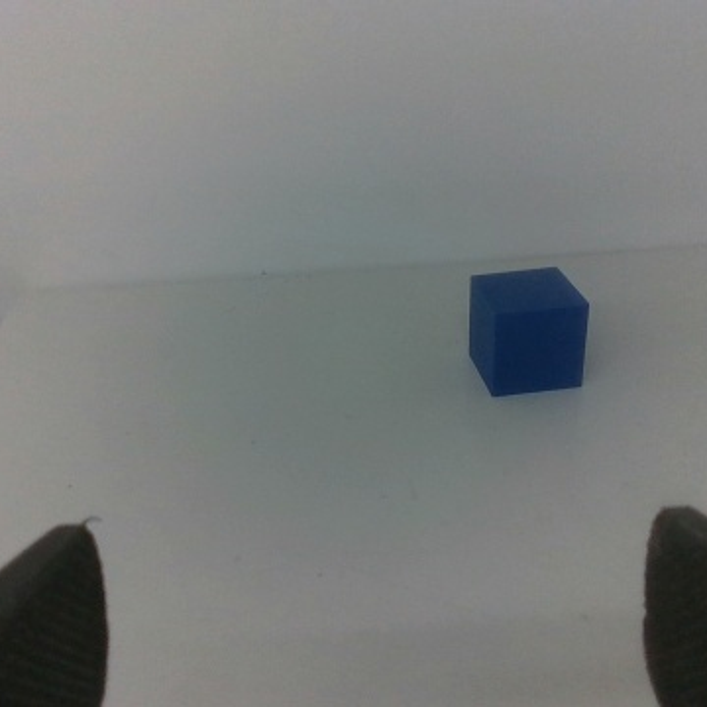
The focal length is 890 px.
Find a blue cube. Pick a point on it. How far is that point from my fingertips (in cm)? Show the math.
Where the fingertips would meet: at (374, 586), depth ≈ 11.9 cm
Blue cube: at (531, 311), depth ≈ 45.0 cm
Forward = object depth - fingertip depth = 45.0 - 11.9 = 33.1 cm
Right of the fingertips ≈ 9.0 cm
Down from the fingertips ≈ -5.3 cm
Distance = sqrt(forward^2 + right^2 + down^2) = sqrt(33.1^2 + 9.0^2 + (-5.3)^2) = 34.7 cm
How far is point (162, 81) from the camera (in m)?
0.560
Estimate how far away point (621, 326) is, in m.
0.540
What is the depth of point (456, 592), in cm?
35.1
